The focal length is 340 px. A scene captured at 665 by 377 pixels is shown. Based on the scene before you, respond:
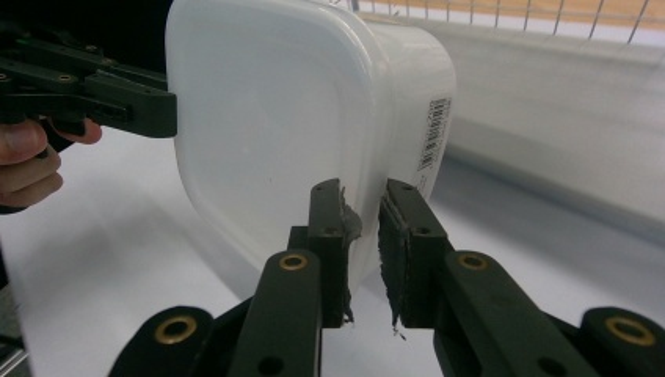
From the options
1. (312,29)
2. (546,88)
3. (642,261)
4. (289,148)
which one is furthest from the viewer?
(546,88)

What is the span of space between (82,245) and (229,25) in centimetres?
27.5

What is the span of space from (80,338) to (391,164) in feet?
0.85

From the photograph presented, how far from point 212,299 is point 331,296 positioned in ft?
0.60

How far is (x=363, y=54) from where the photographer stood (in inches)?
3.52

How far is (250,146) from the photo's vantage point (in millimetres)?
154

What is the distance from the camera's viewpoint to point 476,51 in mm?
300

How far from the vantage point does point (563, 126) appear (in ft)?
0.73

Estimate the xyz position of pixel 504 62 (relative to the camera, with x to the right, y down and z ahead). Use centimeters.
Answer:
(14.2, -10.4, 28.0)

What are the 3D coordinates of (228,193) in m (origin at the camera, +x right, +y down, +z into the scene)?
(-0.055, 0.003, 0.180)

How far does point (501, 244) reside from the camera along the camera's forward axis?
20.1cm

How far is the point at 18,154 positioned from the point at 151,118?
6.2 cm

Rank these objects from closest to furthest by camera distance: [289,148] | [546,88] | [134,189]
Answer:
[289,148], [546,88], [134,189]

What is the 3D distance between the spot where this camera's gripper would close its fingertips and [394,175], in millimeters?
19

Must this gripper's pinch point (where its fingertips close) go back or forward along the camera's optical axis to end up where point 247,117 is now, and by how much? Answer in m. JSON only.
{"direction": "forward", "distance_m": 0.033}

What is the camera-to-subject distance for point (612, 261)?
17.9cm

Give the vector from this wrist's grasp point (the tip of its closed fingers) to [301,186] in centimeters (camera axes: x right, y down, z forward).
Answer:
(-2.1, -0.7, 2.3)

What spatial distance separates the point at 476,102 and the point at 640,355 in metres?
0.23

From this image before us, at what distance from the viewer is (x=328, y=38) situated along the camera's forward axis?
9.3 centimetres

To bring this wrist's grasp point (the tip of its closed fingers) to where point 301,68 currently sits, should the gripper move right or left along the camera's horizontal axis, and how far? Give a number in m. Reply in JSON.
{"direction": "left", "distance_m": 0.018}

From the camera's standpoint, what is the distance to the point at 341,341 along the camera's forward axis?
0.19m

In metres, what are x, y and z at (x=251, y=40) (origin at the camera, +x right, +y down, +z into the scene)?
(-0.028, -0.051, 0.118)

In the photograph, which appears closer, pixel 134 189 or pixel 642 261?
pixel 642 261

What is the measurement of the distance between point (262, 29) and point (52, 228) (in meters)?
0.34

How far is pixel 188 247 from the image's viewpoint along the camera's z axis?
0.27 metres

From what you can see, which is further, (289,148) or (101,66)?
(101,66)
